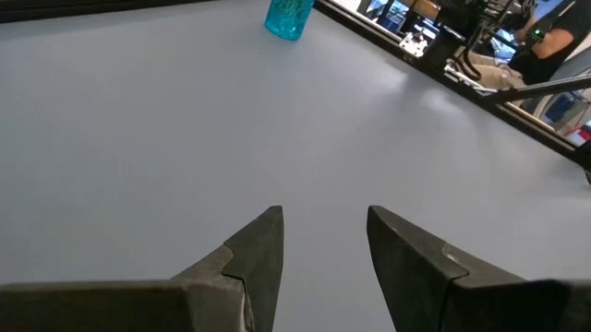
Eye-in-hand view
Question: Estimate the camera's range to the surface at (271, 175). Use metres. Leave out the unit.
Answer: 0.250

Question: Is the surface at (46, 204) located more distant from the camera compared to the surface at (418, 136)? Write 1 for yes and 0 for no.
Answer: 0

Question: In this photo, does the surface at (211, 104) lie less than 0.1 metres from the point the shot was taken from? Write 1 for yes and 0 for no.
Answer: 0

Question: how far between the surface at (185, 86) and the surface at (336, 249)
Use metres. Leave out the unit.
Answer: 0.208

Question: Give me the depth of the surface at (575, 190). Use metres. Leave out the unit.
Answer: 0.501

